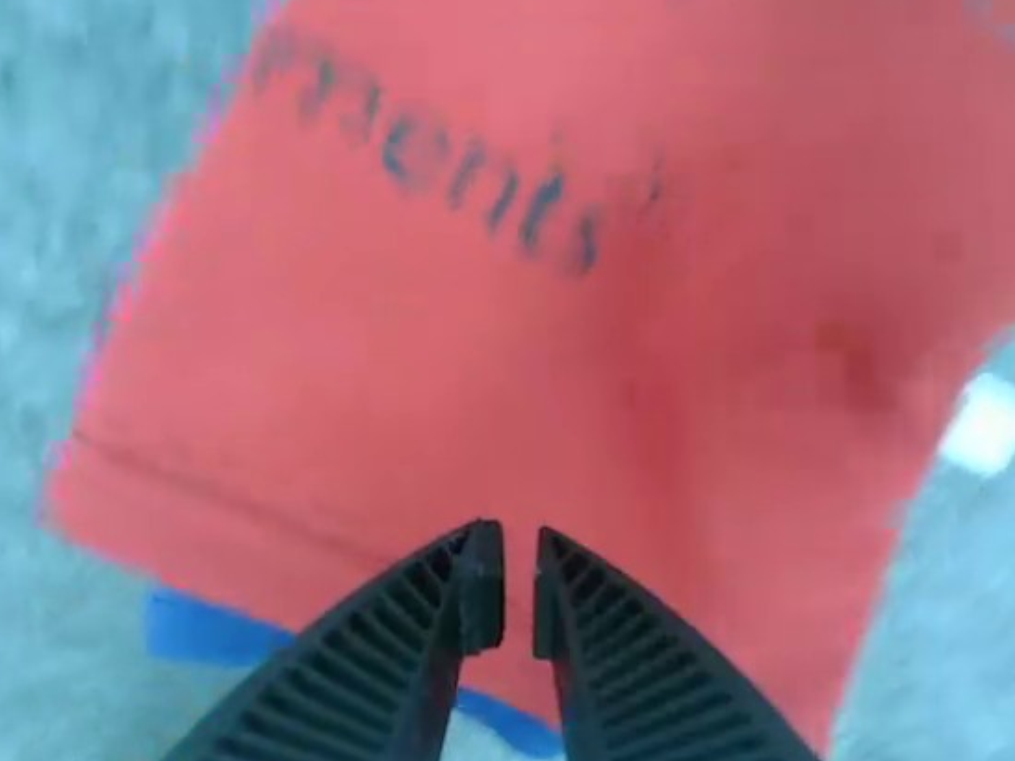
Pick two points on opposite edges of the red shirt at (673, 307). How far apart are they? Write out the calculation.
Real size ≈ 21.8 cm
Edges: (217, 134), (949, 412)
Size in the image = sqrt((949 - 217)^2 + (412 - 134)^2) = 783 px
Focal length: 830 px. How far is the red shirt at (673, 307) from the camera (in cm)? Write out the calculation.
Depth = focal length * real size / size in the image = 830 * 21.8 / 783 = 23.1 cm
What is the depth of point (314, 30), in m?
0.208
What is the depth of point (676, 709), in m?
0.091
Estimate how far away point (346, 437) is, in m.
0.217
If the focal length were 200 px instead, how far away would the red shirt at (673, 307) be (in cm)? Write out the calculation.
Depth = focal length * real size / size in the image = 200 * 21.8 / 783 = 5.6 cm
